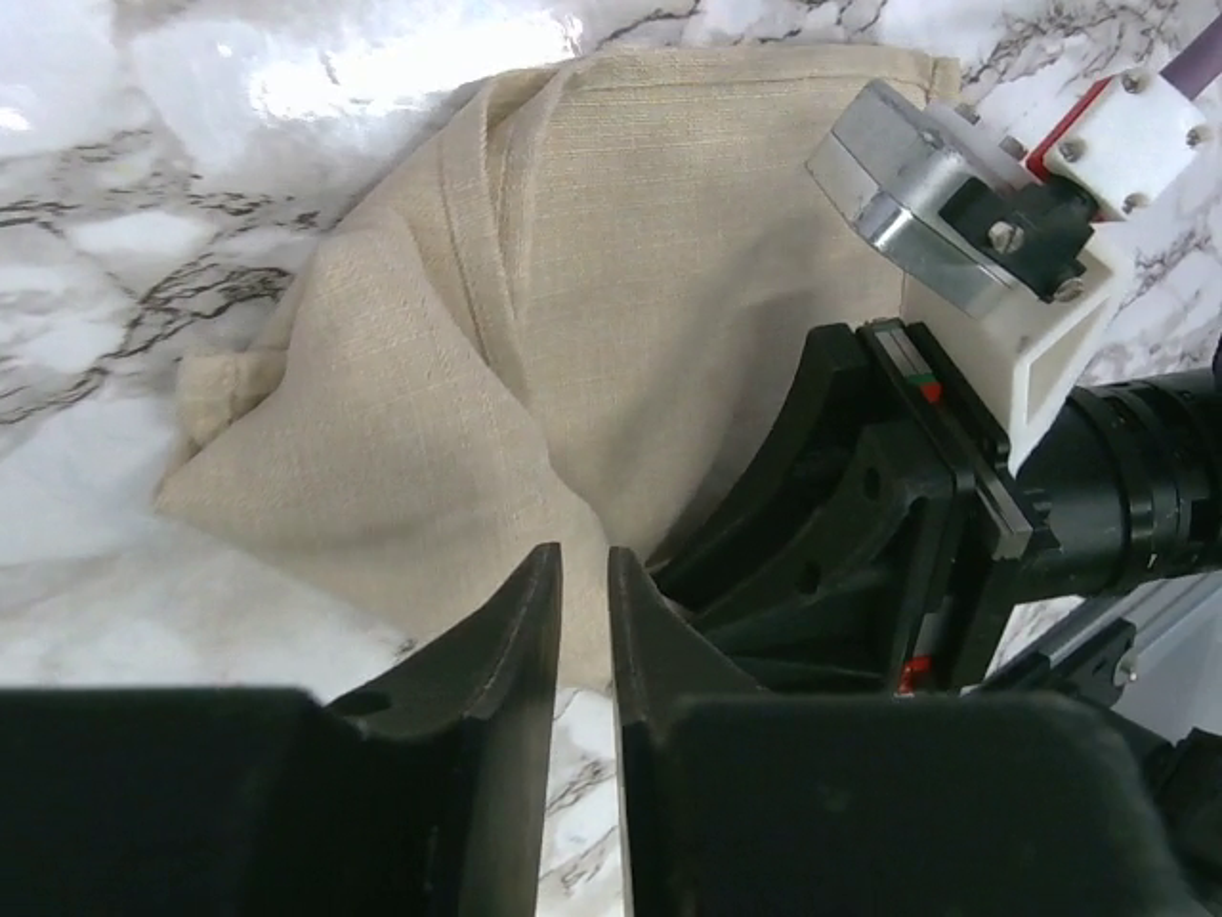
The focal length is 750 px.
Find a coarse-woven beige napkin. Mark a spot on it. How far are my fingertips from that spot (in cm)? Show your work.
Where the fingertips would meet: at (584, 562), depth: about 14.9 cm
Coarse-woven beige napkin: at (541, 344), depth: about 20.4 cm
Ahead = object depth - fingertip depth = 20.4 - 14.9 = 5.5 cm
Right of the fingertips: about -1.4 cm
Down from the fingertips: about -5.2 cm
Total distance = sqrt(ahead^2 + right^2 + down^2) = sqrt(5.5^2 + (-1.4)^2 + (-5.2)^2) = 7.7 cm
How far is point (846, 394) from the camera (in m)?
0.187
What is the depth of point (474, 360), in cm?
17.0
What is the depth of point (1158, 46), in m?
0.321
